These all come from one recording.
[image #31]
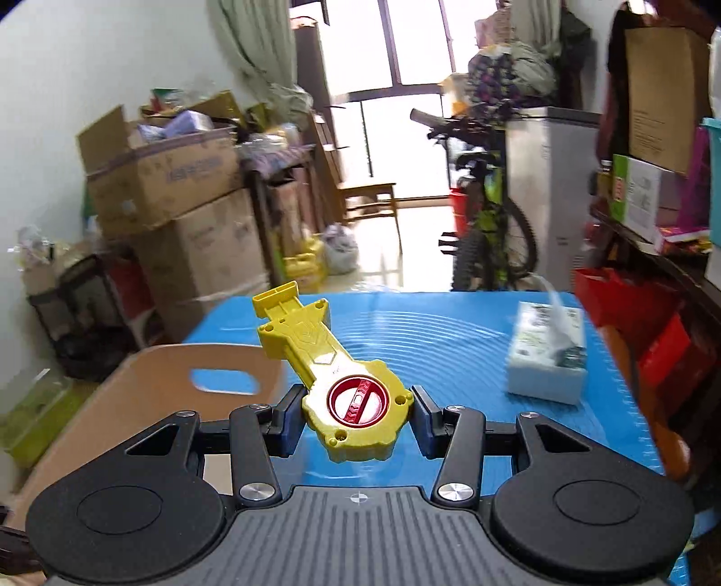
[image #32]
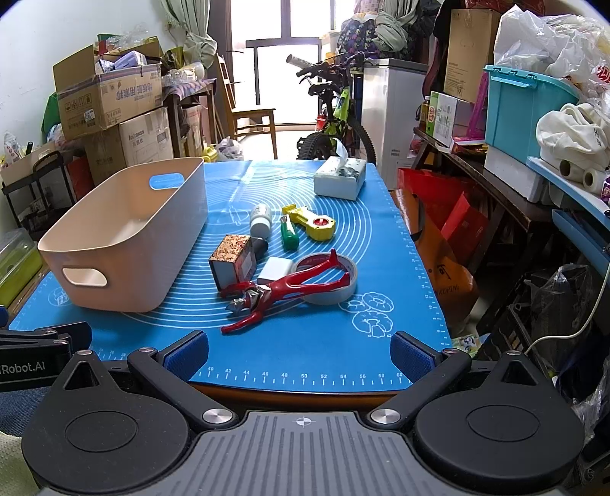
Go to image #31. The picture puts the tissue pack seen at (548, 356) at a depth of 311 mm.
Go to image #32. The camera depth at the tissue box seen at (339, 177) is 541 mm.
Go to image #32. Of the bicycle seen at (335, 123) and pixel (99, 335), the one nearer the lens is pixel (99, 335).
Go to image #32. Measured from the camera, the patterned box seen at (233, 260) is 328 mm away.
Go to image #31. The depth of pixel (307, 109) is 1530 mm.
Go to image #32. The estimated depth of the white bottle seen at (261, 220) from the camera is 439 mm.
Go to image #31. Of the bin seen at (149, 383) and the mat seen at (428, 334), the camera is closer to the bin.
